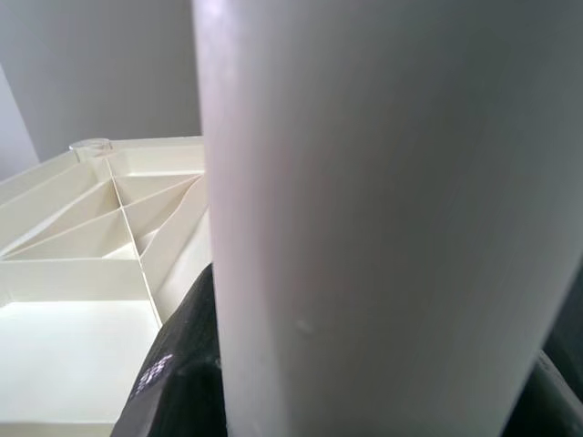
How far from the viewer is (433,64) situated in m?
0.040

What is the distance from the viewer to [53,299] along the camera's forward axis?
0.720 ft

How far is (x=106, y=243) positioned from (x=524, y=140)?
11.95 inches

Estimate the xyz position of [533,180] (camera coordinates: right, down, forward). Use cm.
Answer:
(3.1, -0.4, 4.7)

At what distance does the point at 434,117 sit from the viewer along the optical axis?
0.043m

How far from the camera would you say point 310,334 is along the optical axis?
55 mm

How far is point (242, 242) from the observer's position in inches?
2.13

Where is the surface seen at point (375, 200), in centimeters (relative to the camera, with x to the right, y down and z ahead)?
(1.1, -0.2, 4.7)

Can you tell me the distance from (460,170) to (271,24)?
2.8 centimetres

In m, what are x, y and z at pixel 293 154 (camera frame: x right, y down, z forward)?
(0.000, -0.007, 0.046)

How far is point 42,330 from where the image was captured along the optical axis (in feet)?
0.641

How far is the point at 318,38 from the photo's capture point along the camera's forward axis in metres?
0.041

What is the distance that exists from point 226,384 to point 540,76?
0.205 feet

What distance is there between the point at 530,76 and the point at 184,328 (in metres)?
0.061

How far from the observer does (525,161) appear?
46mm

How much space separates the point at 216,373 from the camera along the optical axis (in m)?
0.061

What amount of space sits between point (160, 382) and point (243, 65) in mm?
48
